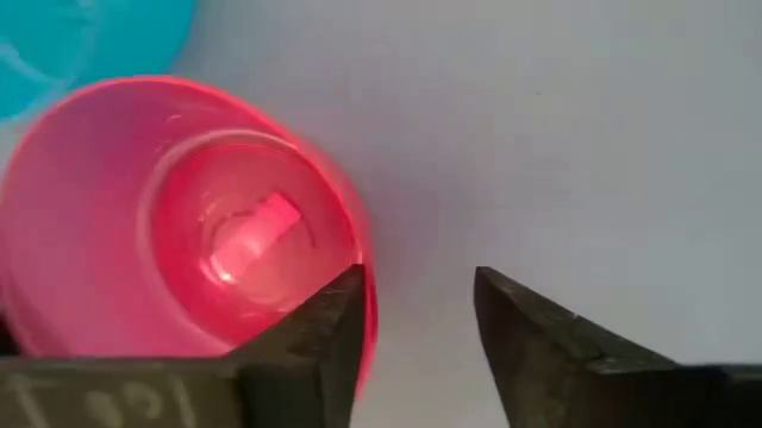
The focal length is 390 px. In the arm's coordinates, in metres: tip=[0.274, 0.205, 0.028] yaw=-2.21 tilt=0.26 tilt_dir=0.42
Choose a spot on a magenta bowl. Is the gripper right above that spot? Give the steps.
Magenta bowl: at (179, 220)
Where the gripper would land: (435, 249)
Error right in the picture: about -0.090 m
Error up in the picture: about 0.010 m
Picture right, in the arm's axes = (cos(yaw), sin(yaw)) = (cos(-2.21), sin(-2.21)) = (-0.597, -0.803)
Picture up, in the arm's axes = (-sin(yaw), cos(yaw)) = (0.803, -0.597)
Move = error right * picture right + error up * picture up = -0.090 * (-0.597, -0.803) + 0.010 * (0.803, -0.597) = (0.062, 0.066) m
Target = tip + move = (0.274, 0.205) + (0.062, 0.066) = (0.336, 0.271) m
Distance to move = sqrt(0.062^2 + 0.066^2) = 0.091 m
Lined up (within 0.02 m)? 0.091 >= 0.02, so no
